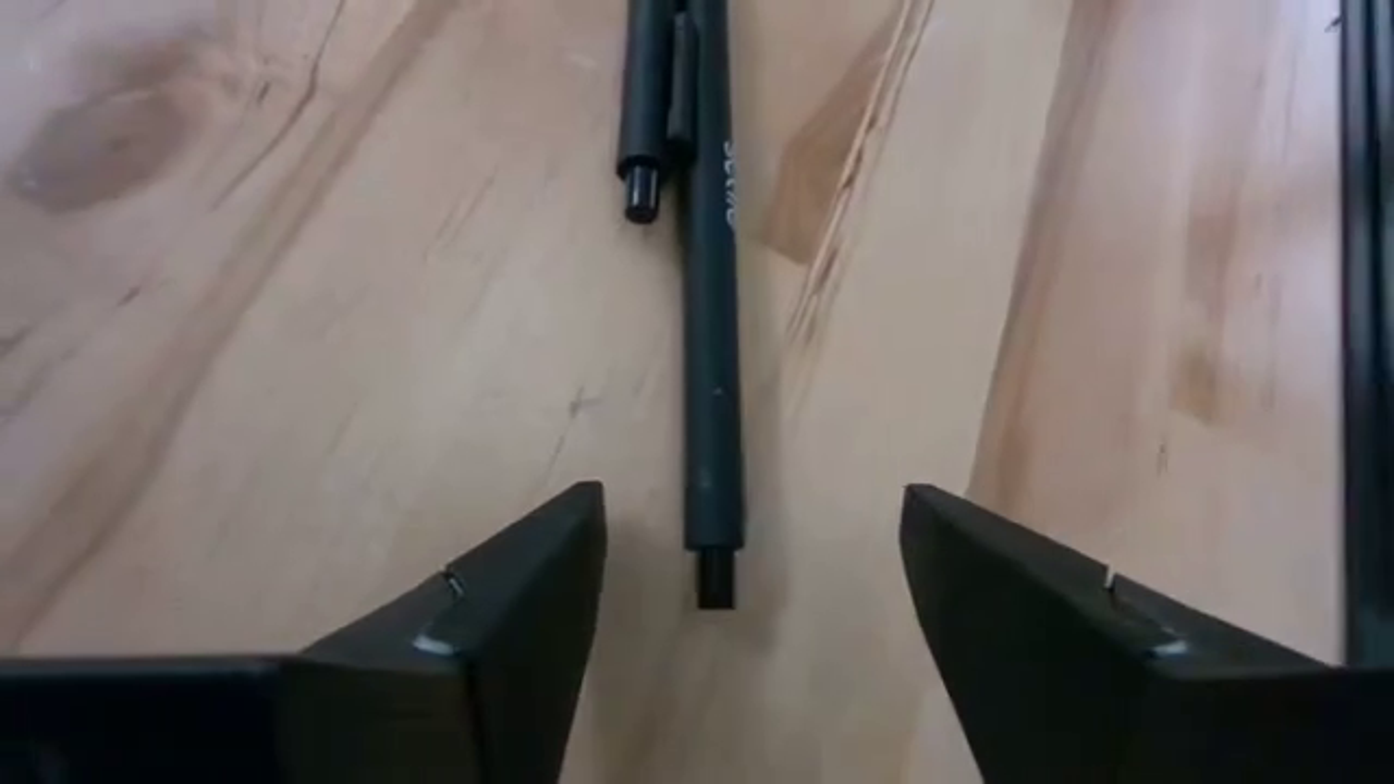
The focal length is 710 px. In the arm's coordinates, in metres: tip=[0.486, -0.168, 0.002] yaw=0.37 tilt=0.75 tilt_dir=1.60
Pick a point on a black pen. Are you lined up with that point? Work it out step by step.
Black pen: pixel (676, 123)
Spot straight below the gripper: (753, 527)
Error right in the image ≈ -0.016 m
Error up in the image ≈ 0.070 m
Image right, in the arm's axes = (cos(yaw), sin(yaw)) = (cos(0.37), sin(0.37)) = (0.932, 0.362)
Image up, in the arm's axes = (-sin(yaw), cos(yaw)) = (-0.362, 0.932)
Move = error right * image right + error up * image up = -0.016 * (0.932, 0.362) + 0.070 * (-0.362, 0.932) = (-0.040, 0.059) m
Goal = tip + move = (0.486, -0.168) + (-0.040, 0.059) = (0.446, -0.109) m
Distance to move = sqrt((-0.040)^2 + 0.059^2) = 0.071 m
Lined up (within 0.02 m)? 0.071 >= 0.02, so no
